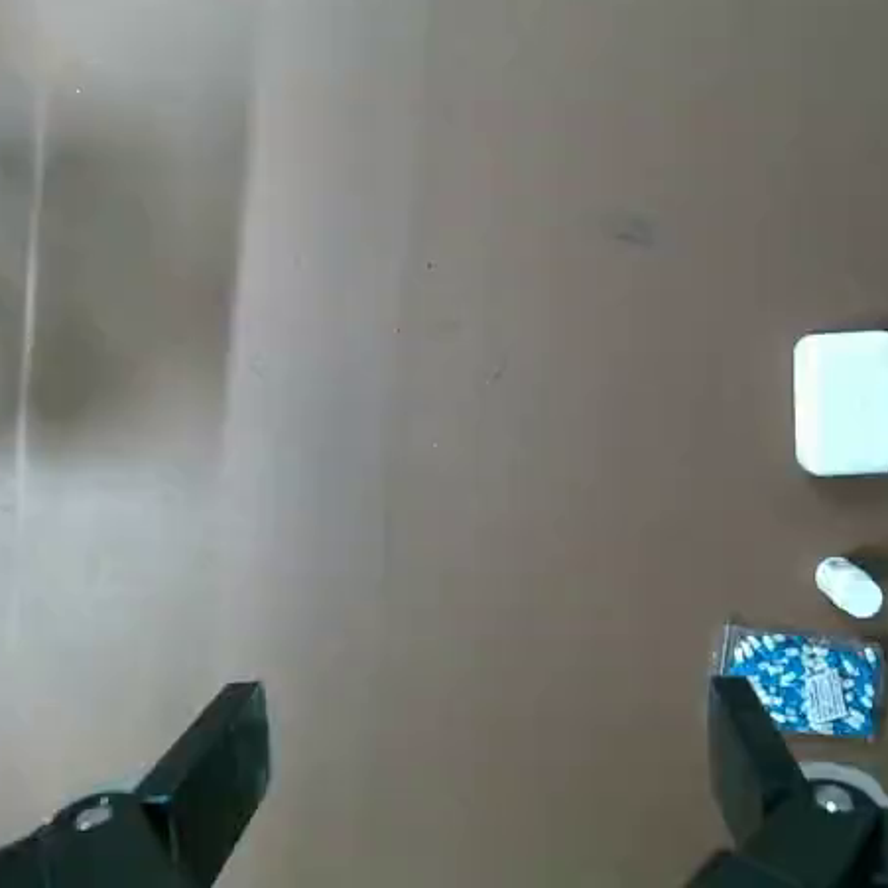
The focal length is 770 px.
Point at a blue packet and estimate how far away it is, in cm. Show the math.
Location: (816, 682)
Endpoints: (720, 674), (883, 693)
Span in the image = √((883 - 720)² + (693 - 674)²) = 164 px
Physical span ≈ 13.6 cm
Depth = focal length · physical span / span in the image = 770 · 13.6 / 164 = 63.9 cm
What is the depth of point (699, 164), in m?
0.587
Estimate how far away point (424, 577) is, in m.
0.623
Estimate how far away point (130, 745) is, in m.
0.639
